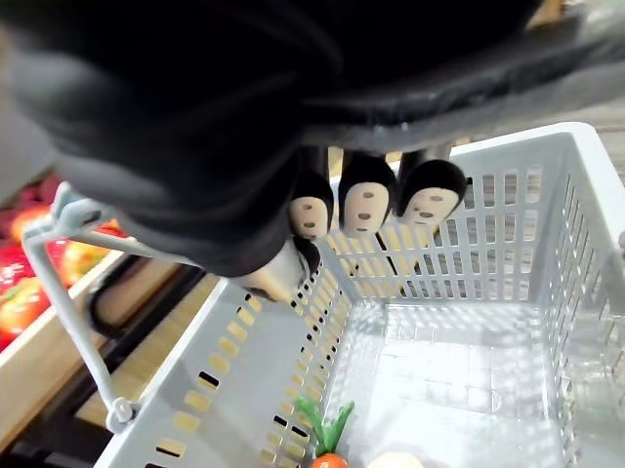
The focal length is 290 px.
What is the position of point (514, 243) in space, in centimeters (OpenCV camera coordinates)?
(18.7, -0.2, 26.3)

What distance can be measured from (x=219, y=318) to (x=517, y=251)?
26.6cm

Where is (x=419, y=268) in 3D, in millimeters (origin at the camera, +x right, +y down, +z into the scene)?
(127, 26, 326)

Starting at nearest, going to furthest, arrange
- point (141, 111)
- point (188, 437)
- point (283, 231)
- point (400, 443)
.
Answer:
point (141, 111) → point (283, 231) → point (188, 437) → point (400, 443)

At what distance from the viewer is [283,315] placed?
0.290 meters

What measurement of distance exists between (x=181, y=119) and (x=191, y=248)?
0.108 feet

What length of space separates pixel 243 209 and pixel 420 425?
29.9 centimetres

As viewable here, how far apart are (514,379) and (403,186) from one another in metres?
0.274

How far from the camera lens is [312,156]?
0.296 ft

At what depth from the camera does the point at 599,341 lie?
138mm

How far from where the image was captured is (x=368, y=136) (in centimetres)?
6.4

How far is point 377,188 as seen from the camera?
0.294ft

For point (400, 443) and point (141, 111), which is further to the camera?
point (400, 443)

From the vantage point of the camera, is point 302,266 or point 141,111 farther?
point 302,266

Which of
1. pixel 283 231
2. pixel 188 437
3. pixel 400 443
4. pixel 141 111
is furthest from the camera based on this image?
pixel 400 443

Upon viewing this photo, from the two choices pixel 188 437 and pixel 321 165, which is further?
pixel 188 437

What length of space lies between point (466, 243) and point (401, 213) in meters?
0.218

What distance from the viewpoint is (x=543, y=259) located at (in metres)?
0.261

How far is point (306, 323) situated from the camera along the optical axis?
31.8 cm

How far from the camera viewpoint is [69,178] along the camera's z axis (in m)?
0.057

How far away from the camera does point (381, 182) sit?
0.088 metres

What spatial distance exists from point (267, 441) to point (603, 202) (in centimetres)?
28.1

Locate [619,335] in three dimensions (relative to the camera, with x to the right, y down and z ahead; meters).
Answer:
(0.128, 0.037, 0.117)
